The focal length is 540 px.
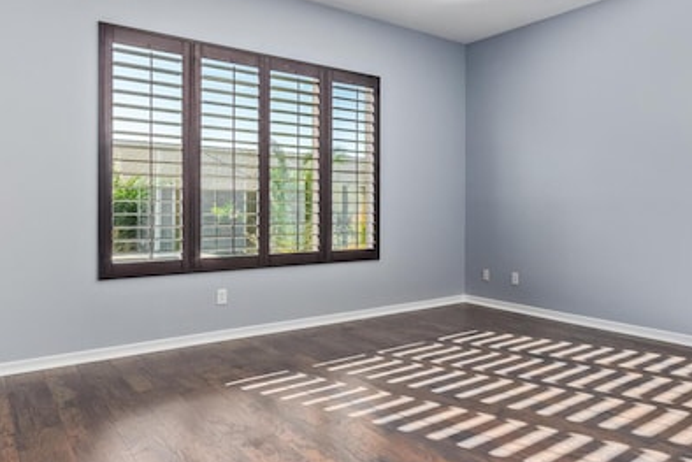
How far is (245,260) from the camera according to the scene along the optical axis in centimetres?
465

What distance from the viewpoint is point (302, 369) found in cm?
370

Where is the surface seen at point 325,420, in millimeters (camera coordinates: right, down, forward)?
(-85, 959, 2834)

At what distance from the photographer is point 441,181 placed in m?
5.82

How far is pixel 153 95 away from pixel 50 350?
6.21 feet

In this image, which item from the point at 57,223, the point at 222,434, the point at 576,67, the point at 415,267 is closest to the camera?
the point at 222,434

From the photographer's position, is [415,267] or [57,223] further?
[415,267]

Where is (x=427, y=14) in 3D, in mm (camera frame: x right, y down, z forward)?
(802, -2091, 5073)

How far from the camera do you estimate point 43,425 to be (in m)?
2.92

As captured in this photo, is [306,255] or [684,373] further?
[306,255]

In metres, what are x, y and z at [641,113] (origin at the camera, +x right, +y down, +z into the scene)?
(2.50, -0.99, 4.22)

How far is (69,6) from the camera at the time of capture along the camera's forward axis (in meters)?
3.90

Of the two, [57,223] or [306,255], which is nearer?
[57,223]

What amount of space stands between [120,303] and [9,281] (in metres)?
0.67

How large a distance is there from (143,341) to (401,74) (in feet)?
11.1

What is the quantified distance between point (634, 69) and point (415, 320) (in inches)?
117

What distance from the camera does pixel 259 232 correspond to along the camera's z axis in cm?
473

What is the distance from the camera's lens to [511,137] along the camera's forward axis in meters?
5.41

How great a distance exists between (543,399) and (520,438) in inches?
22.3

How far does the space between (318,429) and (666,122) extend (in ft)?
11.6

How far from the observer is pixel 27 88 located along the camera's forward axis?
3.81m

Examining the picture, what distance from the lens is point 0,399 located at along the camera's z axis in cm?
334

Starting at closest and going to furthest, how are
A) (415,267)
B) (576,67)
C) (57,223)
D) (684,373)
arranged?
(684,373) < (57,223) < (576,67) < (415,267)
